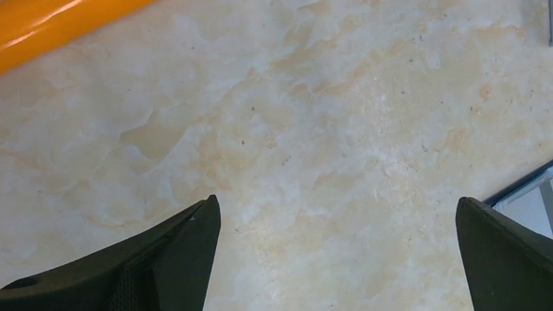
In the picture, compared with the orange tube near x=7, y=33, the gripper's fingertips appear lower.
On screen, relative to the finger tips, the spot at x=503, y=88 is higher.
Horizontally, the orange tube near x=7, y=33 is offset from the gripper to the left.
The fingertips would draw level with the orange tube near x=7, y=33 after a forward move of 11 centimeters.
